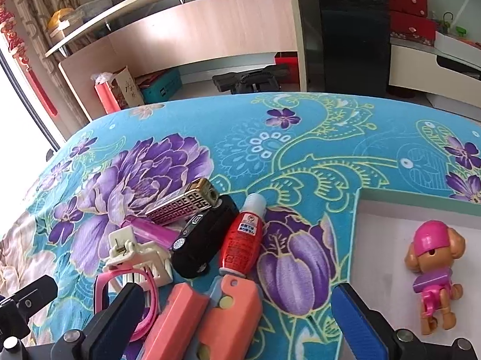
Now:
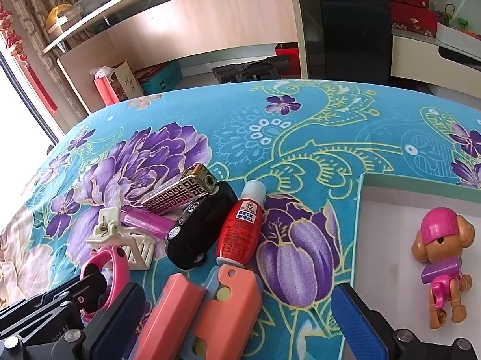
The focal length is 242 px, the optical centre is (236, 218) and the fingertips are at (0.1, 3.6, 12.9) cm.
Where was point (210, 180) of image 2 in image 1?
[213, 194]
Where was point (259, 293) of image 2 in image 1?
[259, 302]
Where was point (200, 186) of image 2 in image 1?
[204, 199]
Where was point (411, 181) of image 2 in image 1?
[405, 194]
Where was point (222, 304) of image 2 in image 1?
[225, 312]
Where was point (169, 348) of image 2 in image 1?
[174, 354]
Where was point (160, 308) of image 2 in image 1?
[166, 316]
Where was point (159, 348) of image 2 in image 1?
[165, 354]
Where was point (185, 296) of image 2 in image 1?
[190, 304]
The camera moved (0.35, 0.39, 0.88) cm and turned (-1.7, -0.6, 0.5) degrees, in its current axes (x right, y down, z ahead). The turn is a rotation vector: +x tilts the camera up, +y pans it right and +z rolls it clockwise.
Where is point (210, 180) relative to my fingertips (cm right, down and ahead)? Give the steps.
Match in image 1: (213, 194)
Lens distortion: small
With the camera's turn undone = (213, 194) rotated by (1.7, 0.6, -0.5) degrees = (215, 187)
Shift in y = 187 - 180 = 7 px, too small to triangulate
Depth by eye ≈ 18.0 cm
Right of the camera = (x - centre x) * depth / focal length = (210 - 236) * 18.0 / 242 = -1.9 cm
Down from the camera = (y - centre y) * depth / focal length = (180 - 218) * 18.0 / 242 = -2.8 cm
Offset = (right, down, depth) - fingertips = (-1.9, -2.8, 18.0) - (0.1, 3.6, 12.9) = (-2.0, -6.4, 5.1) cm
Between the fingers? no
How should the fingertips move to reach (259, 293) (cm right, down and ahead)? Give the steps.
Match in image 1: (259, 302)
Lens distortion: small
With the camera's turn undone = (259, 302) rotated by (1.7, 0.6, -0.5) degrees = (262, 294)
Shift in x = 262 - 259 = 3 px, too small to triangulate
Depth by eye ≈ 14.5 cm
Right of the camera ≈ 1.5 cm
Down from the camera ≈ 4.7 cm
Offset = (right, down, depth) - fingertips = (1.5, 4.7, 14.5) - (0.1, 3.6, 12.9) = (1.4, 1.1, 1.6) cm
Between the fingers? maybe
